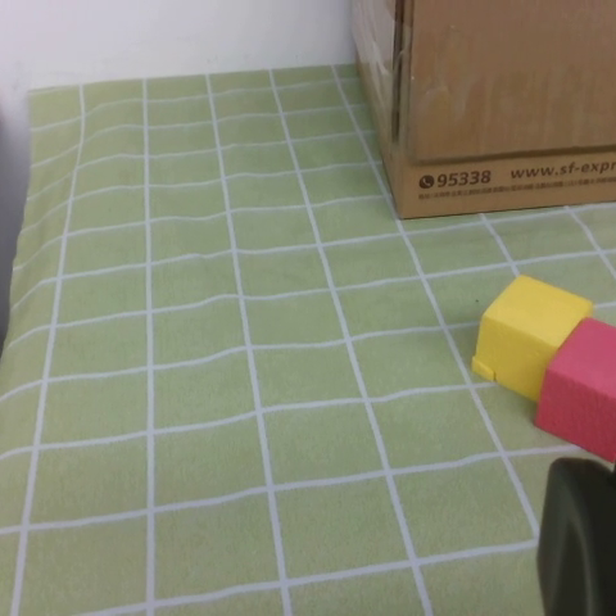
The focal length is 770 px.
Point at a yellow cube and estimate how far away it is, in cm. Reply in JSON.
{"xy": [531, 317], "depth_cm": 32.9}
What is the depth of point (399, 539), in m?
0.291
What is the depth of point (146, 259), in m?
0.429
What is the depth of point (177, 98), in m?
0.581
